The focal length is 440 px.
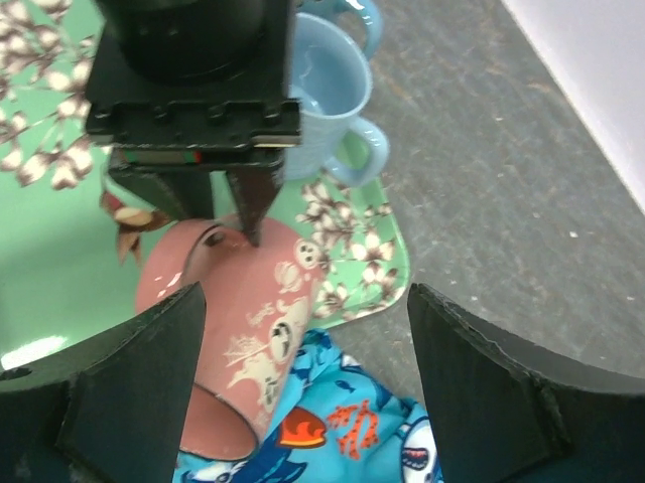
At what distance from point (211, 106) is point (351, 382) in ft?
0.719

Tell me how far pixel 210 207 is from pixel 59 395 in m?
0.166

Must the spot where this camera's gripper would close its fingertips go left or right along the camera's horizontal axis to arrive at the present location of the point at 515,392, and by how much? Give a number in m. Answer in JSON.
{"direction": "right", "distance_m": 0.038}

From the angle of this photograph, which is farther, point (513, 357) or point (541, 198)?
point (541, 198)

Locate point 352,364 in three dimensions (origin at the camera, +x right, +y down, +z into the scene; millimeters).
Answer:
(22, 91, 322)

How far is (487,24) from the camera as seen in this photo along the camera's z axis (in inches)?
22.63

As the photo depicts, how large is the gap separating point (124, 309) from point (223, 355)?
0.425 ft

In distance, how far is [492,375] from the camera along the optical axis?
0.082 m

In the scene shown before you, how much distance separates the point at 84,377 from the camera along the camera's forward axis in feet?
0.231

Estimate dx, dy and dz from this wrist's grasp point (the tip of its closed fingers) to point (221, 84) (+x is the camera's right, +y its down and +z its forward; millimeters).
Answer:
(-31, -74, 7)

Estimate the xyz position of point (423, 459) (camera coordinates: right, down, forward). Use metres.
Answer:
(0.065, 0.141, 0.280)

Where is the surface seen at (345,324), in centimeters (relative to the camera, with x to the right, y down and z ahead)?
(1.8, 6.6, 34.9)

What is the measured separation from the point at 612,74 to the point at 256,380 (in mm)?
613

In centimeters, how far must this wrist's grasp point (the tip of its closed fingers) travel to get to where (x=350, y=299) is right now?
20.7

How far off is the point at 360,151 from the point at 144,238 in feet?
0.607

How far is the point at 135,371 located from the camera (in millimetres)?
90

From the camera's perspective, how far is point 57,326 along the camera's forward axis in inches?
10.44

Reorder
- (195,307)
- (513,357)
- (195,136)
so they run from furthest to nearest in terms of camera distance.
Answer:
(195,136) → (195,307) → (513,357)

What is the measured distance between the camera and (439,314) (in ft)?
0.374

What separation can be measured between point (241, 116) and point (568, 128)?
54.8cm

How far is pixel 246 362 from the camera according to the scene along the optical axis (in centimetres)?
19.3

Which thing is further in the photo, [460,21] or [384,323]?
[460,21]

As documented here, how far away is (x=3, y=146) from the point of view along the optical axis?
0.942 ft

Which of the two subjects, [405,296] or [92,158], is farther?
[405,296]

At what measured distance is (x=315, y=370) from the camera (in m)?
0.299

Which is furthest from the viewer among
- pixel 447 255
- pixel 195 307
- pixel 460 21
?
pixel 460 21

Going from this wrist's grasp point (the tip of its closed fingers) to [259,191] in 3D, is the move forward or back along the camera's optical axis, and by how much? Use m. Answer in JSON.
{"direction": "forward", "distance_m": 0.031}
